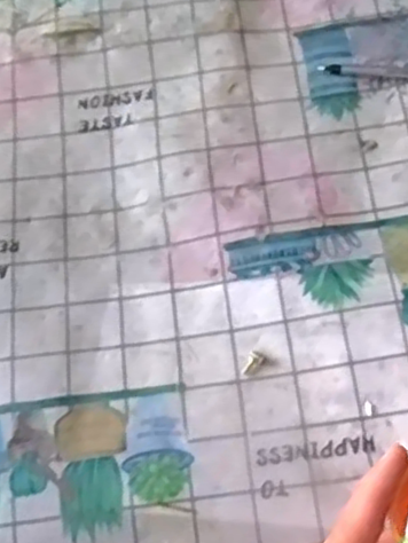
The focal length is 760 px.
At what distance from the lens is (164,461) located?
0.318 m

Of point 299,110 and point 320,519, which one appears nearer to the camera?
point 320,519

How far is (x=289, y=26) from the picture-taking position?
0.417 meters

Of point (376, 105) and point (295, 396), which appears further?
point (376, 105)

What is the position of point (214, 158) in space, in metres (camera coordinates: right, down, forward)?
(0.006, -0.056, 0.380)

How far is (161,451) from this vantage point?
320 millimetres

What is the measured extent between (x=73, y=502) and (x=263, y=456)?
8.0 cm

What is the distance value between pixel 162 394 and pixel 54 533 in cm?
7.2

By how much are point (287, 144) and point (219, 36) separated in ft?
0.258

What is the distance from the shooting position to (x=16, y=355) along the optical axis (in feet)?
1.142

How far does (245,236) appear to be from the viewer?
1.174 feet

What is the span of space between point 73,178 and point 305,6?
0.160 metres

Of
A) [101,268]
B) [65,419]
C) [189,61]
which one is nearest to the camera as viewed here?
[65,419]

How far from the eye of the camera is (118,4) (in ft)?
1.403

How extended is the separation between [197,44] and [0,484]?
0.243 meters

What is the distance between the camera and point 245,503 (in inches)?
12.05

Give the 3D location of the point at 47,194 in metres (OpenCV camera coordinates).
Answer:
(-0.078, -0.039, 0.388)

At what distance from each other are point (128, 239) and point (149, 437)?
0.099 metres

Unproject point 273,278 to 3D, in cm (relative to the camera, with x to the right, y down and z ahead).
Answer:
(3.2, 0.3, 34.7)

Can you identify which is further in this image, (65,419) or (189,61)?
(189,61)

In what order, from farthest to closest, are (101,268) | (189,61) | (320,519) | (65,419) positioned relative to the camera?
(189,61), (101,268), (65,419), (320,519)

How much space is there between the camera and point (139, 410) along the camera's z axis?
33.1 cm

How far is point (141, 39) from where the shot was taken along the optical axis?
41.8 cm
